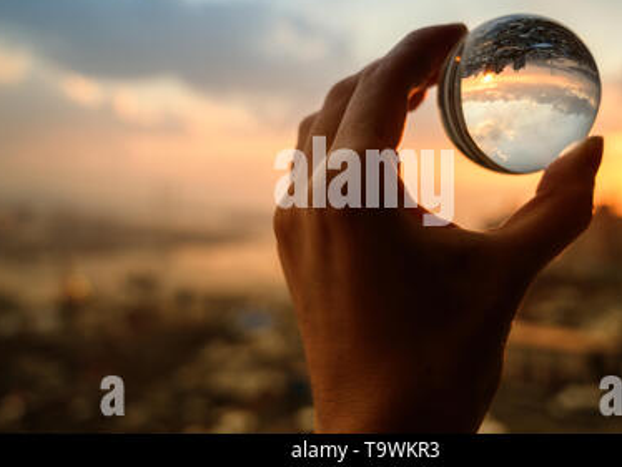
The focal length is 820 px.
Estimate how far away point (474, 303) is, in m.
0.256
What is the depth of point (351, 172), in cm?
25.4
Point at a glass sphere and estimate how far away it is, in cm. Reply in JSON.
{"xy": [519, 93], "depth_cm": 30.0}
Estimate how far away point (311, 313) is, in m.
0.267
